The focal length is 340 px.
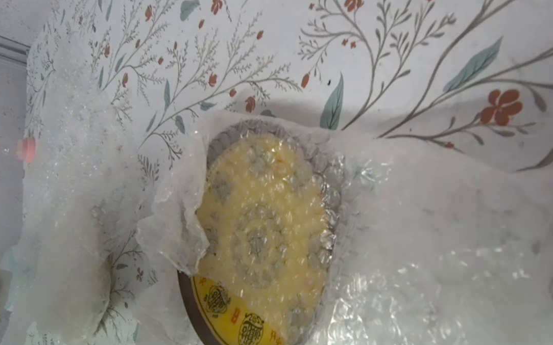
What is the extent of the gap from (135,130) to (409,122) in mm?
312

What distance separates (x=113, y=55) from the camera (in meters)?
0.46

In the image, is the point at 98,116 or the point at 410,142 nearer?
the point at 410,142

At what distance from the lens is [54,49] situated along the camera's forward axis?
649mm

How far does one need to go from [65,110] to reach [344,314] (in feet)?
1.78

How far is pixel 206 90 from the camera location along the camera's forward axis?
308 millimetres

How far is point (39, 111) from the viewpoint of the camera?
2.258 ft

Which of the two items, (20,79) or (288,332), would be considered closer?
(288,332)

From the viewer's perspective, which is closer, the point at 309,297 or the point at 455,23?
the point at 455,23

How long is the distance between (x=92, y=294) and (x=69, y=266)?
0.123ft

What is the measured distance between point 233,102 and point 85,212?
274 mm

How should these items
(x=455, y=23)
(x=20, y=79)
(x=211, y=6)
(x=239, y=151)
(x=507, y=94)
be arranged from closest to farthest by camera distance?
(x=507, y=94) < (x=455, y=23) < (x=239, y=151) < (x=211, y=6) < (x=20, y=79)

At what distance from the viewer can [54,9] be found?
0.67 meters

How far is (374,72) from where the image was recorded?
194mm

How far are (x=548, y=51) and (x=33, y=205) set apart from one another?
29.40 inches

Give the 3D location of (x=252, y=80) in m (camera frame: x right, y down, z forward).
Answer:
(-0.016, -0.062, 0.268)

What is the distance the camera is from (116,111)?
1.434 feet

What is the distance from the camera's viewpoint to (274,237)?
21.2 cm

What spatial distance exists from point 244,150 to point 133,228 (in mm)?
205

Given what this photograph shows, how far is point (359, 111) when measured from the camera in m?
0.20

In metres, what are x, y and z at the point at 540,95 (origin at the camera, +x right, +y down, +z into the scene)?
(0.109, -0.029, 0.136)

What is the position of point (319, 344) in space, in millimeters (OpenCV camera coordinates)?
(26, 94, 189)

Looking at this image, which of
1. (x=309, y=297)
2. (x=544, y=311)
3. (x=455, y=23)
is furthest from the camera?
(x=309, y=297)
